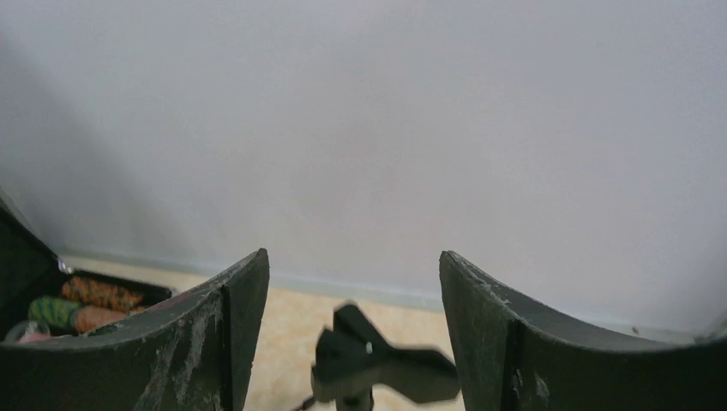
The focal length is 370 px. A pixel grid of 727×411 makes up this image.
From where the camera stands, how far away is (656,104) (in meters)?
0.381

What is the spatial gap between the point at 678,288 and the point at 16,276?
98.5cm

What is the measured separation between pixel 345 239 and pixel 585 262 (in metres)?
0.354

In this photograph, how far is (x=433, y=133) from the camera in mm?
447

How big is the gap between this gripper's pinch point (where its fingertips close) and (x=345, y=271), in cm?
48.7

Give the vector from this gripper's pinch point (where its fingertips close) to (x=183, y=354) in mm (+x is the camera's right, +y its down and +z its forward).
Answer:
(-34, 10, -72)

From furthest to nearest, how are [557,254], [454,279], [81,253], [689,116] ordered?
1. [81,253]
2. [557,254]
3. [689,116]
4. [454,279]

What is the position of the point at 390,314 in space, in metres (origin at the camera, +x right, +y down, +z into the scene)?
(0.042, 0.169, 0.586)

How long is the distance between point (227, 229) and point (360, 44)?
0.378 metres

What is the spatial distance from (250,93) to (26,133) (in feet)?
1.291

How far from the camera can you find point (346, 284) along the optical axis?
644 mm

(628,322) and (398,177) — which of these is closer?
(398,177)

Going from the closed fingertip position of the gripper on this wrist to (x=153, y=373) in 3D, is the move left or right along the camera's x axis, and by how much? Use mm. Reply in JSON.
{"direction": "left", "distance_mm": 34}

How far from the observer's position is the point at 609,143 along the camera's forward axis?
41.6cm

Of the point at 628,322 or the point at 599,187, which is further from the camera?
the point at 628,322

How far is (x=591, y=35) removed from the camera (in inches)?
13.94

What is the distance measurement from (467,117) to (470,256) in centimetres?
22.5

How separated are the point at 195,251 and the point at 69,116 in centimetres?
28.0

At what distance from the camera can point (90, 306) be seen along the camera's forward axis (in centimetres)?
54.7

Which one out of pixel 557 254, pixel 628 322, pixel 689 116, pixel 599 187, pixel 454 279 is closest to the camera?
pixel 454 279

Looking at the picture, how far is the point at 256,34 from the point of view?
16.22 inches

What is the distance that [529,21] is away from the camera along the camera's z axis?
35.7 cm

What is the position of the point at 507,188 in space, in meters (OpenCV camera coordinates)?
(0.186, -0.025, 0.477)

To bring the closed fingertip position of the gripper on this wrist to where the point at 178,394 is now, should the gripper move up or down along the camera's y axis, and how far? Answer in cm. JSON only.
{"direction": "down", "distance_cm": 1.8}

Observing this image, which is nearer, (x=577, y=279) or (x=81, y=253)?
(x=577, y=279)

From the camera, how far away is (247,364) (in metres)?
0.118

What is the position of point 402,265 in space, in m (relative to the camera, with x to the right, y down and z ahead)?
(0.062, 0.092, 0.597)
